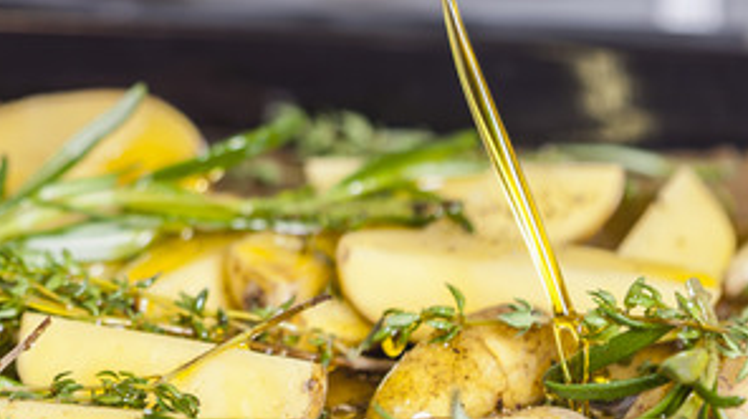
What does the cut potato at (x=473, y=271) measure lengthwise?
Probably 8.0cm.
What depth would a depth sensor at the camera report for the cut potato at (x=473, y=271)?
Around 59.0cm.
